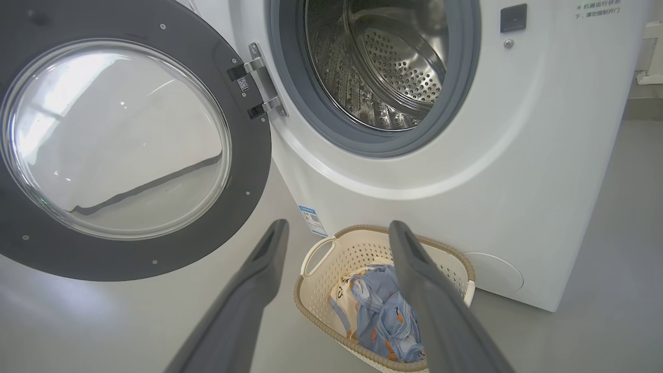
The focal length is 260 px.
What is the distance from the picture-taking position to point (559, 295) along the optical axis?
0.389 m

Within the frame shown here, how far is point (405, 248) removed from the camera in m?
0.088

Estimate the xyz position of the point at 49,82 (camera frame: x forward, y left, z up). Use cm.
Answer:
(32.9, 38.6, 17.0)

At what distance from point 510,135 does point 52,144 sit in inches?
24.23

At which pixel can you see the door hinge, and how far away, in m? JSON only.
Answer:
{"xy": [261, 83], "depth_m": 0.484}

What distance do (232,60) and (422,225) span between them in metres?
0.450

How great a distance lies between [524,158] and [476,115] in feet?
0.253

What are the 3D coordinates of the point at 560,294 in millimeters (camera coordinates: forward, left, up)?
(389, -363, -141)

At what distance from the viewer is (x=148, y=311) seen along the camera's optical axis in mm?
770

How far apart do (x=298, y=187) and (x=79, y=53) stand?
0.450 m

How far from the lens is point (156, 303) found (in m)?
0.785

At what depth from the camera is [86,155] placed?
14.85 inches

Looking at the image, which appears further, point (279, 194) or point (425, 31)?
point (279, 194)

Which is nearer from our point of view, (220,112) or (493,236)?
(493,236)

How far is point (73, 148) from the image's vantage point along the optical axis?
36.6 cm

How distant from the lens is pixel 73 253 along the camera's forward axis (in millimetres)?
382

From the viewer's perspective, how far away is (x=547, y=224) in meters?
0.327

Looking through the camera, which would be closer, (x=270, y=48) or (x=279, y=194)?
(x=270, y=48)
